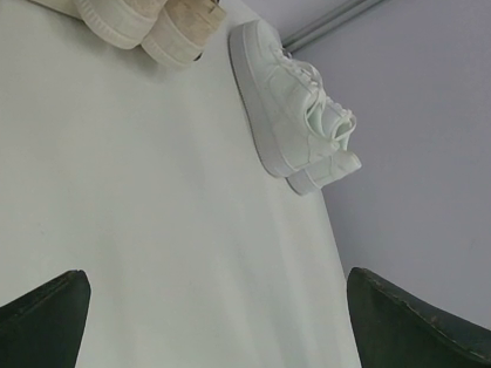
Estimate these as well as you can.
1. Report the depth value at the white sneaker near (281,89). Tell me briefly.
70.5 cm, roughly.
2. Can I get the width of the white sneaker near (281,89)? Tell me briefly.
12.2 cm, roughly.
